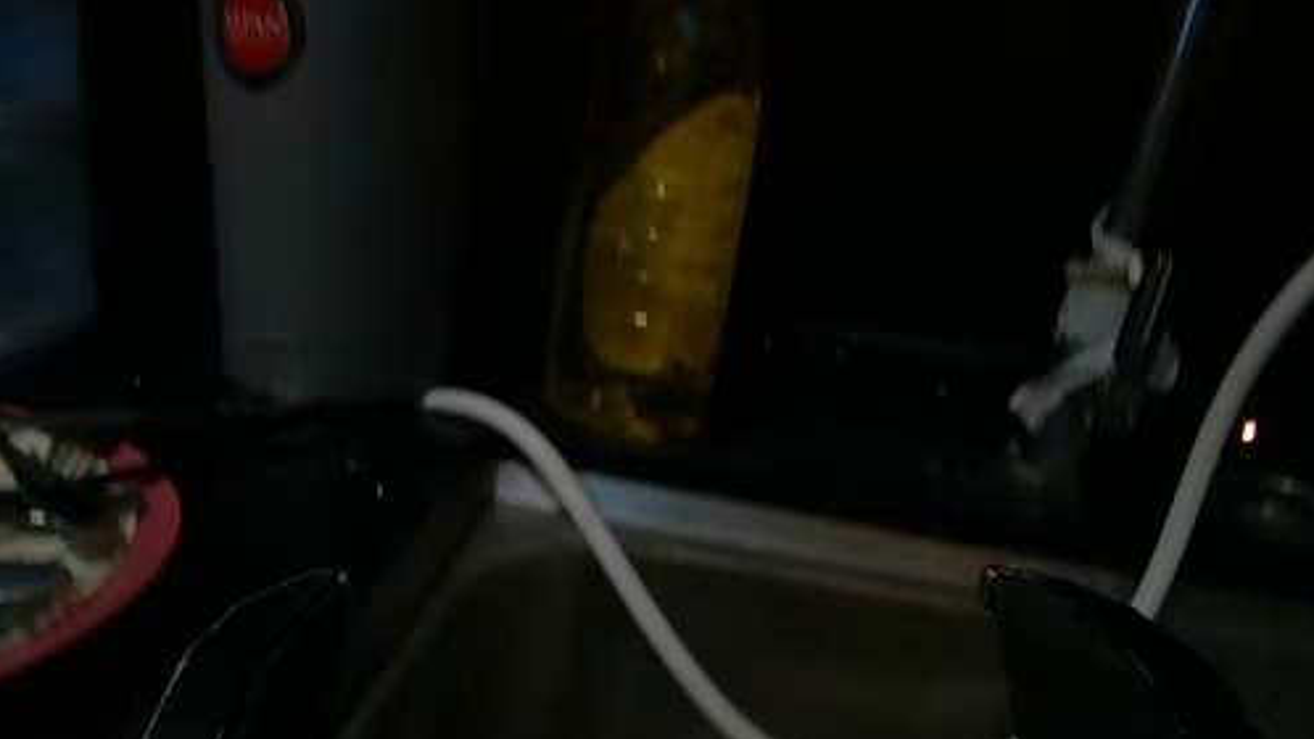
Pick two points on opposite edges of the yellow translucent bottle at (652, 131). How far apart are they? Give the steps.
Real size ~ 7.7 cm
Edges: (592, 120), (753, 151)
Size in pixels = sqrt((753 - 592)**2 + (151 - 120)**2) = 164 px
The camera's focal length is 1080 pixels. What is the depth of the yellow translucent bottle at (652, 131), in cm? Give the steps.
Distance from the camera = focal length * real size / size in pixels = 1080 * 7.7 / 164 = 50.7 cm
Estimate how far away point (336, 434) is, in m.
0.469
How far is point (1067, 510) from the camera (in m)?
0.498
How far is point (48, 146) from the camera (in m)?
0.482
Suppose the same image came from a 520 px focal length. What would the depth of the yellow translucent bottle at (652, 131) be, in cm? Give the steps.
Distance from the camera = focal length * real size / size in pixels = 520 * 7.7 / 164 = 24.4 cm
